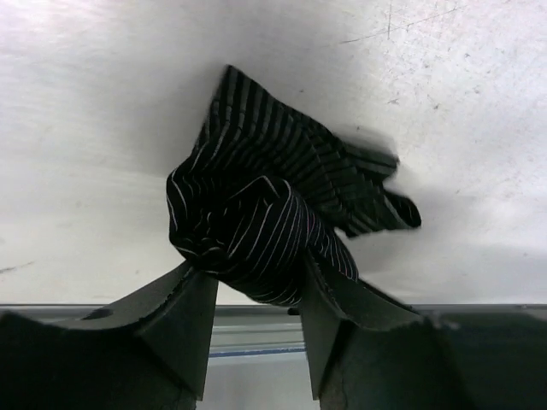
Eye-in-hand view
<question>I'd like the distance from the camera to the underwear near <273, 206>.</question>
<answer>12.5 centimetres</answer>
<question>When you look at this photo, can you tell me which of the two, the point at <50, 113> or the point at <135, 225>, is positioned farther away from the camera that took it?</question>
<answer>The point at <135, 225></answer>
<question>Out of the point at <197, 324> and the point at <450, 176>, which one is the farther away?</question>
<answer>The point at <450, 176></answer>
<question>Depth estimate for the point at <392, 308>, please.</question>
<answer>7.8 centimetres</answer>
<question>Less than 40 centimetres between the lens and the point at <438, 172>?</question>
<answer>Yes</answer>
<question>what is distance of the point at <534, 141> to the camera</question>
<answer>19.5 centimetres</answer>
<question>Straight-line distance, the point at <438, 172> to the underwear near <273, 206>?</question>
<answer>12.4 centimetres</answer>
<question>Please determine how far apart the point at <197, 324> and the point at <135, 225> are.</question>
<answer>9.6 centimetres</answer>
